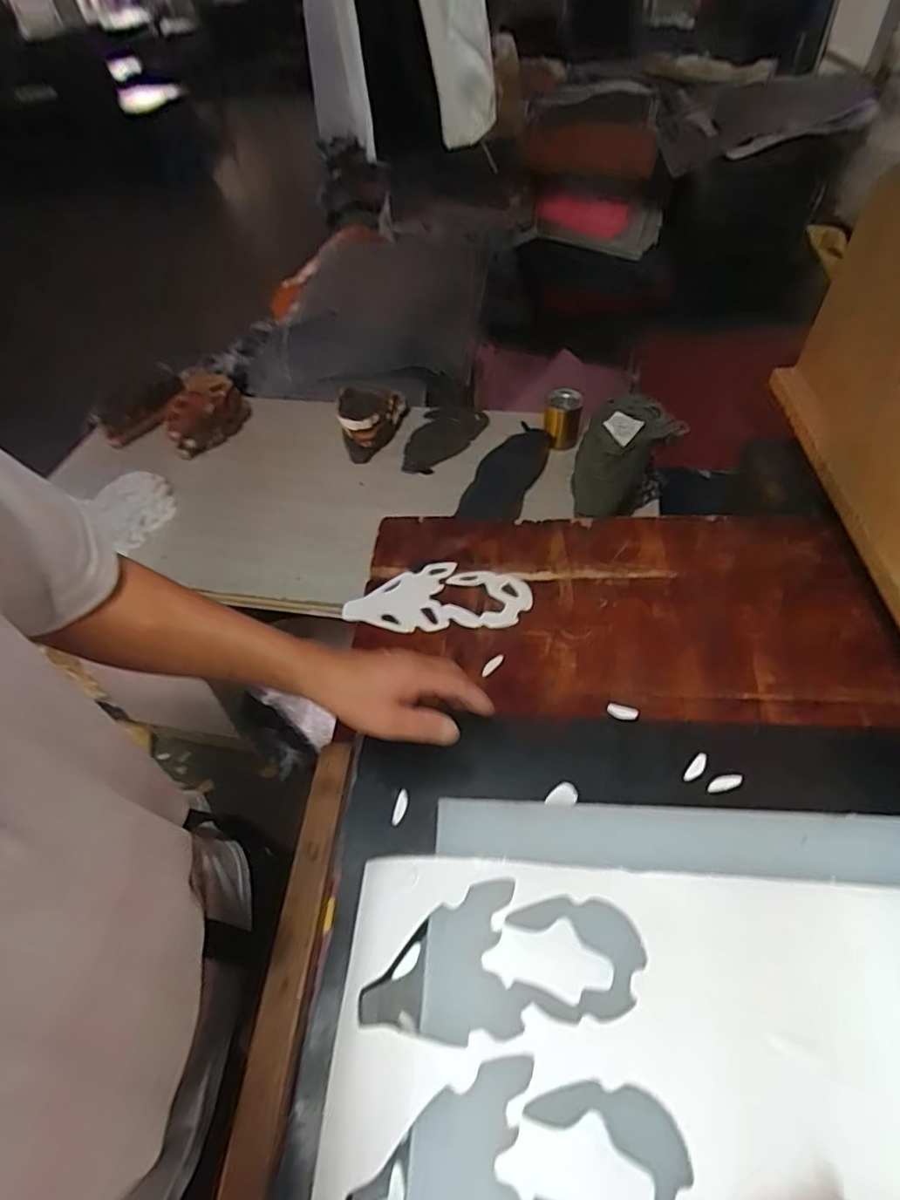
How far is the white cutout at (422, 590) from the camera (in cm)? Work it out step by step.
Opposite edges: (342, 606), (533, 597)
Actual size ≈ 24.1 cm
Size in the image = sqrt((533 - 342)^2 + (606 - 597)^2) = 191 px
Focal length ≈ 590 px
Distance from the camera = focal length * actual size / size in the image = 590 * 24.1 / 191 = 74.4 cm
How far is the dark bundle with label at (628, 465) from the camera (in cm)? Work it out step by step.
Opposite edges: (641, 394), (579, 519)
Actual size ≈ 23.1 cm
Size in the image = sqrt((641 - 579)^2 + (519 - 394)^2) = 140 px
Distance from the camera = focal length * actual size / size in the image = 590 * 23.1 / 140 = 97.3 cm
